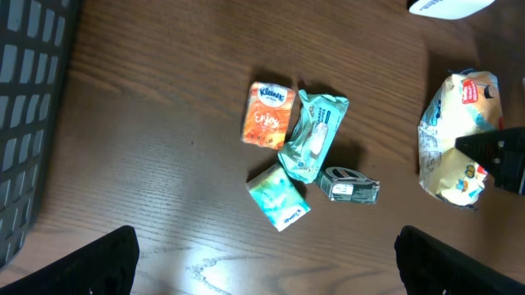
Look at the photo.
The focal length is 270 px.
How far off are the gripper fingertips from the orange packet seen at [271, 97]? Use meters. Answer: 0.236 m
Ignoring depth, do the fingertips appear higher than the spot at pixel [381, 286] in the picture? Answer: yes
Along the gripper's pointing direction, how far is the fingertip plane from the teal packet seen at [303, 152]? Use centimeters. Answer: 22.2 cm
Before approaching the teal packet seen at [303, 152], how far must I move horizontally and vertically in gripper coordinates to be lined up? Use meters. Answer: 0.049 m right, 0.077 m down
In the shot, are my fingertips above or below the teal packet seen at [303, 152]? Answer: below
